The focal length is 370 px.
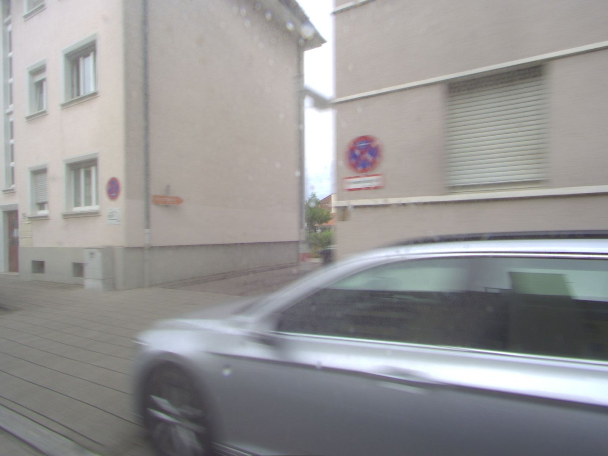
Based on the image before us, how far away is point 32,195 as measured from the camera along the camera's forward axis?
1164cm

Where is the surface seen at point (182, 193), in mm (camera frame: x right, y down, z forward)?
(-3580, -966, 10839)

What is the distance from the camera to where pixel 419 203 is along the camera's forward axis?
5.49 m

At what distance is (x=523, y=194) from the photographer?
193 inches

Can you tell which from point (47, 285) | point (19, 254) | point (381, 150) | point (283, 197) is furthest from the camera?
point (283, 197)

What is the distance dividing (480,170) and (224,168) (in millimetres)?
8938

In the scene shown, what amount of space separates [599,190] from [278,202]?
38.9 feet

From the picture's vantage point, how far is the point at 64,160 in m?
10.6

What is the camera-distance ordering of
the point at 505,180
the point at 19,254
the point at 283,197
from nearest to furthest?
the point at 505,180 < the point at 19,254 < the point at 283,197

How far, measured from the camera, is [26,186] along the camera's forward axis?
1177 cm

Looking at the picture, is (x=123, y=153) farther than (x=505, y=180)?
Yes

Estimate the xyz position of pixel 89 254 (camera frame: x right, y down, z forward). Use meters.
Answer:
(-5.57, 0.66, 9.36)

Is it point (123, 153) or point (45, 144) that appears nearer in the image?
point (123, 153)

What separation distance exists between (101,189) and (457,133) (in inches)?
342

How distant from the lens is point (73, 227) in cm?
1039

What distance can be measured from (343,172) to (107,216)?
22.6 ft

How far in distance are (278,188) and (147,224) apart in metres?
6.76

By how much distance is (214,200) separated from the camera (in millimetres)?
12083

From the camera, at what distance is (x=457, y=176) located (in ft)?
17.8

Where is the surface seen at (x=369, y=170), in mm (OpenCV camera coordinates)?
(992, -841, 5818)

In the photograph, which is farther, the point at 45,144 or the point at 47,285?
the point at 45,144

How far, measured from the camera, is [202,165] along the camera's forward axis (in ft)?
38.1

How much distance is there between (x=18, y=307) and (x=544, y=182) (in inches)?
371
